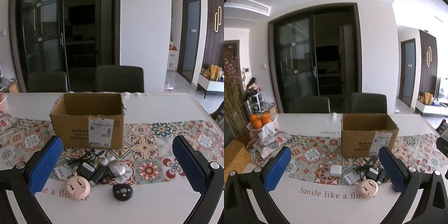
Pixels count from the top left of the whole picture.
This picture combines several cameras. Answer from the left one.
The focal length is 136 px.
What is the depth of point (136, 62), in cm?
160.4
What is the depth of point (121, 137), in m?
0.427
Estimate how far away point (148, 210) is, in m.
0.263
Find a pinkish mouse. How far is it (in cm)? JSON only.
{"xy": [116, 168], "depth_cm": 36.7}
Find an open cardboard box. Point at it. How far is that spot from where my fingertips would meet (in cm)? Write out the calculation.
Where the fingertips would meet: at (118, 135), depth ~ 12.9 cm
Open cardboard box: at (89, 121), depth ~ 39.1 cm
Forward = object depth - fingertip depth = 39.1 - 12.9 = 26.2 cm
Right of the fingertips ~ -8.4 cm
Down from the fingertips ~ 3.2 cm
Total distance = sqrt(forward**2 + right**2 + down**2) = sqrt(26.2**2 + (-8.4)**2 + 3.2**2) = 27.7 cm
